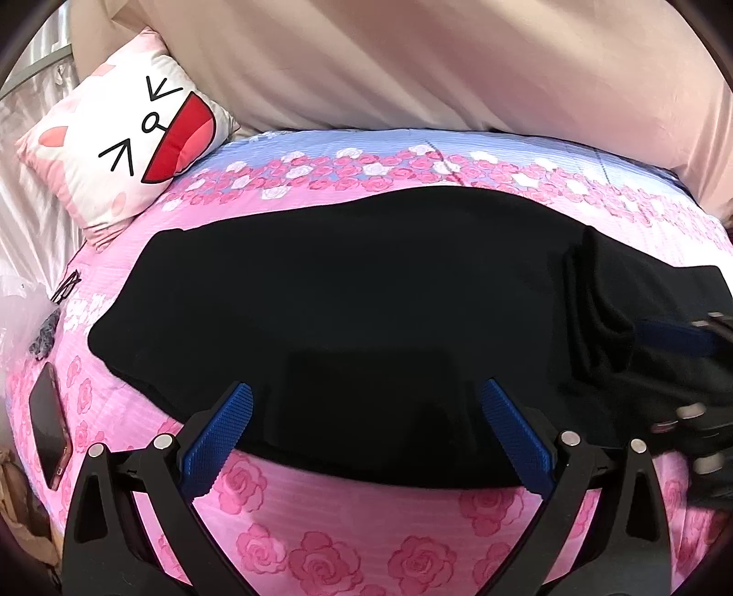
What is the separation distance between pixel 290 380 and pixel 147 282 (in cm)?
19.0

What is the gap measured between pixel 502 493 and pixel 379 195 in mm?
240

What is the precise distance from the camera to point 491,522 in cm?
9.9

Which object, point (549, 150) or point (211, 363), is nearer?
point (211, 363)

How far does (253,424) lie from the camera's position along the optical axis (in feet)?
0.45

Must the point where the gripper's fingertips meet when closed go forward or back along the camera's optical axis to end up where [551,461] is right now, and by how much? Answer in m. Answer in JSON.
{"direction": "back", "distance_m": 0.074}

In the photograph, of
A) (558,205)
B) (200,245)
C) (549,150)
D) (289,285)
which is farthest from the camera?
(549,150)

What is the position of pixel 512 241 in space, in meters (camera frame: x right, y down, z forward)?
(0.116, -0.046, 0.196)

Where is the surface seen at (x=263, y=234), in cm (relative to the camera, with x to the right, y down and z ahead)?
(-8.7, -5.6, 22.8)

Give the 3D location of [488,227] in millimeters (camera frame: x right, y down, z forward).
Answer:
(100, -58, 205)

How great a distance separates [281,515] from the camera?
113 millimetres

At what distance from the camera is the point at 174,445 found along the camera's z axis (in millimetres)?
62

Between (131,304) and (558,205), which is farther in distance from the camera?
(558,205)

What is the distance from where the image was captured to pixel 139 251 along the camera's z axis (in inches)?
11.18

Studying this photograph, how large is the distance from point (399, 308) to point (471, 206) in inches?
4.67

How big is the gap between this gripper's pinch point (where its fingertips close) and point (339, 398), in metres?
0.03

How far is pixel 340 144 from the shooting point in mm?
396

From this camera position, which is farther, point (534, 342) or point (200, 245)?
point (200, 245)

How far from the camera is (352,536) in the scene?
105 mm

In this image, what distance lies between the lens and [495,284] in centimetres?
17.7

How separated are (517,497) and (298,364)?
0.478ft

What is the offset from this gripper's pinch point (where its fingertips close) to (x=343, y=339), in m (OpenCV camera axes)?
(-0.012, -0.011, 0.034)

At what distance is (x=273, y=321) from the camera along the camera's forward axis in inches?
6.96

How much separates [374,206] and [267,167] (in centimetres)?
24.5

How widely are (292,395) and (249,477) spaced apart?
0.06 meters

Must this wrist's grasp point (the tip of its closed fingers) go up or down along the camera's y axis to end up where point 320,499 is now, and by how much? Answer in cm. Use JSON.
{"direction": "down", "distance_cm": 7.0}

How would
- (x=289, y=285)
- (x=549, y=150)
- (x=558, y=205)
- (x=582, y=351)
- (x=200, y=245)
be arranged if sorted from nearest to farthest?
(x=582, y=351) → (x=289, y=285) → (x=200, y=245) → (x=558, y=205) → (x=549, y=150)
